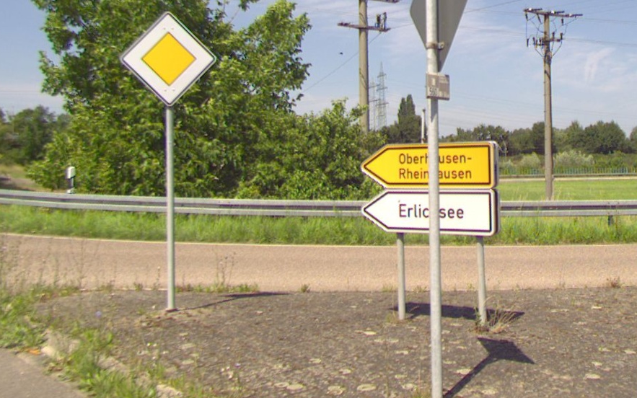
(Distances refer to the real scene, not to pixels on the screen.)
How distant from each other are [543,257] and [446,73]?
7.88m

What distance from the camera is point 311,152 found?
18225 mm

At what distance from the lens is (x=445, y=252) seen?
1196 cm

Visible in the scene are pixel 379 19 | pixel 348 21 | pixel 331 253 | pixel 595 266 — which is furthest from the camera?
pixel 379 19

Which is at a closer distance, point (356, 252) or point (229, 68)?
point (356, 252)

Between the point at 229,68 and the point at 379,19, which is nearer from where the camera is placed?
the point at 229,68

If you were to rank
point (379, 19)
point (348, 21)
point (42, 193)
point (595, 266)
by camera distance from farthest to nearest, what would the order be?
point (379, 19)
point (348, 21)
point (42, 193)
point (595, 266)

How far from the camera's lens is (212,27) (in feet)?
64.2

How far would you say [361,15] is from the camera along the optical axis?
49.0 m

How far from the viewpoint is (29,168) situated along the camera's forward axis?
834 inches

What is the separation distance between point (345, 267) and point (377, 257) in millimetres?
1181

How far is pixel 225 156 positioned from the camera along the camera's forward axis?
58.9 ft

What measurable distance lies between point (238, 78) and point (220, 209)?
4.87 metres

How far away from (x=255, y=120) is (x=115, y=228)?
5.15 meters

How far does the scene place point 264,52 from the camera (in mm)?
21950

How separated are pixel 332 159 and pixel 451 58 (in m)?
14.5

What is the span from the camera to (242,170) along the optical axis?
18.4 metres

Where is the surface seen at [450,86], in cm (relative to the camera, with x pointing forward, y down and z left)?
(393, -60, -74)

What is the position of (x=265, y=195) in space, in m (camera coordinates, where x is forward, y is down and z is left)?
(18.18, -0.10, 1.23)

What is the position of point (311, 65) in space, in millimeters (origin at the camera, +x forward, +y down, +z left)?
(20758, -3695, 170)

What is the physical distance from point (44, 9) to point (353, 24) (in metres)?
32.6

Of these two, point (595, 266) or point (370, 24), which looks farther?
point (370, 24)

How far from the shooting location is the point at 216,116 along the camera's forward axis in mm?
18128
